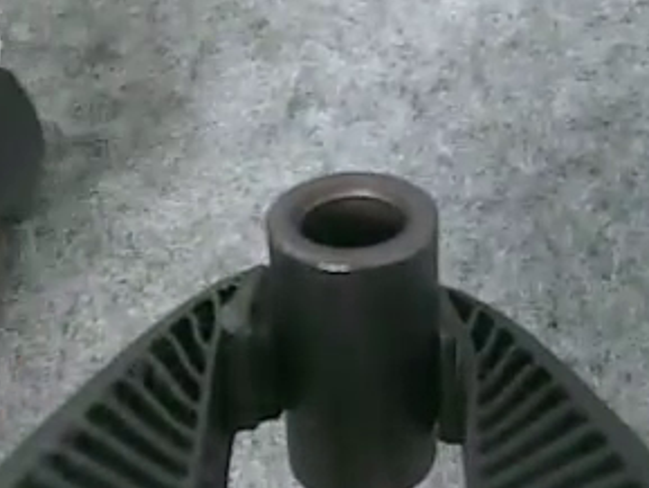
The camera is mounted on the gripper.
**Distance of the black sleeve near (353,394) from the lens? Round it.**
Looks like 11 centimetres.

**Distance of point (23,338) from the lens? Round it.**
Looks like 25 centimetres.

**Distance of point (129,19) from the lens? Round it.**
Looks like 27 centimetres.

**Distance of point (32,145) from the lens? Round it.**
Looks like 22 centimetres.

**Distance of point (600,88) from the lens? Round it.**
Looks like 24 centimetres.

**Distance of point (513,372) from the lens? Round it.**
Looks like 11 centimetres.

